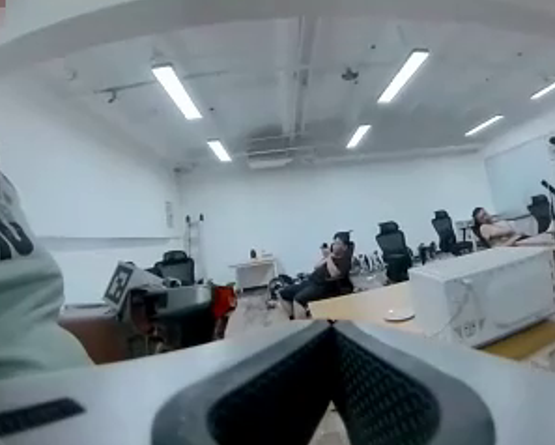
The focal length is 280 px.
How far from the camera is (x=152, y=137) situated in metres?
5.096

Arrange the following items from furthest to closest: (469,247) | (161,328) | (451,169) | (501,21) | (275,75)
1. (451,169)
2. (469,247)
3. (275,75)
4. (501,21)
5. (161,328)

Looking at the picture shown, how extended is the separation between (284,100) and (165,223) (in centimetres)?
344.0

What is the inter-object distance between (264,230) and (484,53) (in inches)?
212.26

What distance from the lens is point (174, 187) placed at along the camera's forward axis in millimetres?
6055

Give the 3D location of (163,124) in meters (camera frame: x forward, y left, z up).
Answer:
(4.583, 1.980, 1.607)

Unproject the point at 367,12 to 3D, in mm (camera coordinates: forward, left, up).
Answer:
(1012, -371, 946)

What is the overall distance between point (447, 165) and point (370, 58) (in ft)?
11.205

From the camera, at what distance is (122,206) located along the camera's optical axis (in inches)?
166.42

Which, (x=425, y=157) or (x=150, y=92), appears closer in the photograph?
(x=150, y=92)

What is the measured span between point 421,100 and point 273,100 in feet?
10.352

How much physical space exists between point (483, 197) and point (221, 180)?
607.6 centimetres

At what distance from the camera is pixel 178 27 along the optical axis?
1.042 meters

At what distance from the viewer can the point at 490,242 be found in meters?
2.714

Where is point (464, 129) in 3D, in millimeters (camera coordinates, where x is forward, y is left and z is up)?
(5264, -4218, 2068)

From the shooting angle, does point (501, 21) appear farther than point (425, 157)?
No

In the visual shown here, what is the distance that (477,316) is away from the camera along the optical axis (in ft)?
2.327

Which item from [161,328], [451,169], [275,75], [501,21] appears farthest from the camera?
[451,169]

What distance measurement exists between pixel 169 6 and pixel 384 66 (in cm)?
353.8

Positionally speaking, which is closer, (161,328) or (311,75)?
(161,328)

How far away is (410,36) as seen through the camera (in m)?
2.997

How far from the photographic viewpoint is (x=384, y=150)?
548.8cm

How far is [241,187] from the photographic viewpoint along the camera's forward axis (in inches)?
237.44
